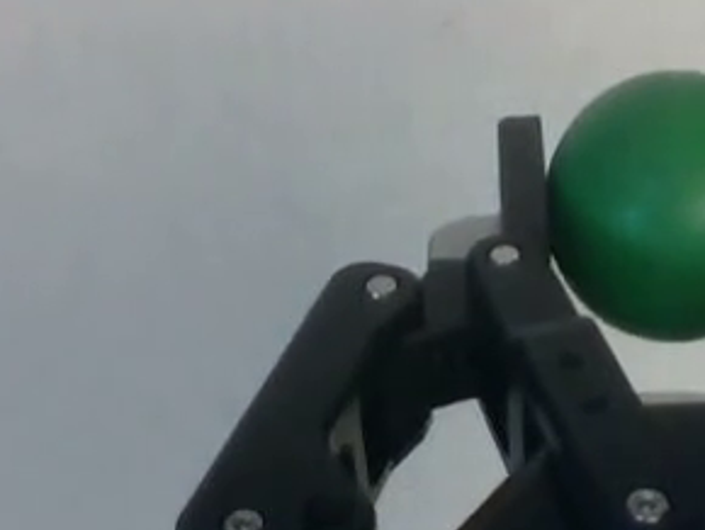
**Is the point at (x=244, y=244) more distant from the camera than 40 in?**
nope

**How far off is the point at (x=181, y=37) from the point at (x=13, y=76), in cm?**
Around 6.0 cm.

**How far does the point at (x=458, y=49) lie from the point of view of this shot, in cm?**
48.6 cm from the camera.

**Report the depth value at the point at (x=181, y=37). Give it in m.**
0.498 m, roughly.

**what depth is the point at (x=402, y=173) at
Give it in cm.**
The camera is 51.2 cm from the point at (x=402, y=173).

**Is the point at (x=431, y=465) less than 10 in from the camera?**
nope

